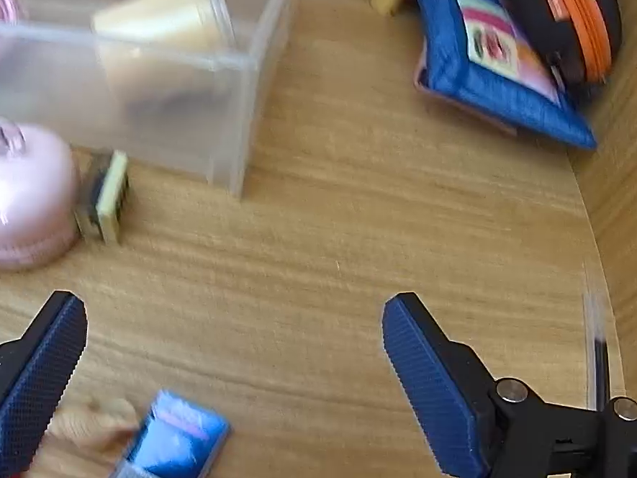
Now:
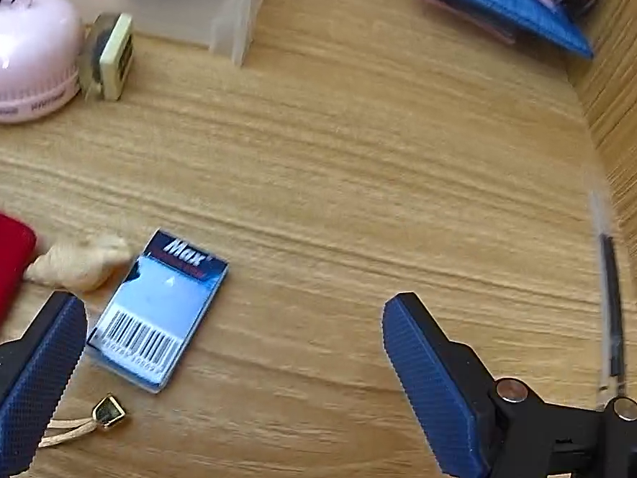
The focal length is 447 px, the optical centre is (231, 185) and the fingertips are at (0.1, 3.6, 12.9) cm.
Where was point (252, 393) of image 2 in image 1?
out of view
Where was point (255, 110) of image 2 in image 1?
[254, 251]
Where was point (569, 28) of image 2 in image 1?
[573, 120]
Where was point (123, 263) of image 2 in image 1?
[131, 428]
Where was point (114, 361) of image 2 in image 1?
out of view
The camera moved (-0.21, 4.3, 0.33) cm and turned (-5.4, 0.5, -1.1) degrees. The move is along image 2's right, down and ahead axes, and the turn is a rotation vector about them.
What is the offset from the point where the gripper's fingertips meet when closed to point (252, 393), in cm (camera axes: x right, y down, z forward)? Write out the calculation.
Same point in image 1: out of view, so can't triangulate
Estimated depth ≈ 12.5 cm
Right of the camera ≈ 0.6 cm
Down from the camera ≈ 6.3 cm
From the fingertips = (right, down, depth) − fingertips = (0.6, 6.3, 12.5) − (0.1, 3.6, 12.9) = (0.5, 2.7, -0.4) cm
If I closed now, would that point be between the fingertips? no
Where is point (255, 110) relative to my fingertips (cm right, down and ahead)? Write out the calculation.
Same point in image 1: (254, 251)
Lens distortion: small
Corrected for the turn = (254, 251) rotated by (5.4, -0.5, 1.1) degrees = (249, 209)
Disparity in y = 209 − 110 = 99 px
Pixels from centre = 209 − 185 = 24 px
Depth = (focal length × move down − pixels from centre × move ahead) / disparity = (447 × 4.3 − 24 × 0.33) / 99 = (1922.1 − 7.92) / 99 = 1914.18 / 99 = 19.3 cm
Right of the camera = (x − centre x) × depth / focal length = (255 − 231) × 19.3 / 447 = 1.0 cm
Down from the camera = (y − centre y) × depth / focal length = (110 − 185) × 19.3 / 447 = -3.2 cm
From the fingertips = (right, down, depth) − fingertips = (1.0, -3.2, 19.3) − (0.1, 3.6, 12.9) = (0.9, -6.8, 6.4) cm
If I closed now, would that point be between the fingertips? no
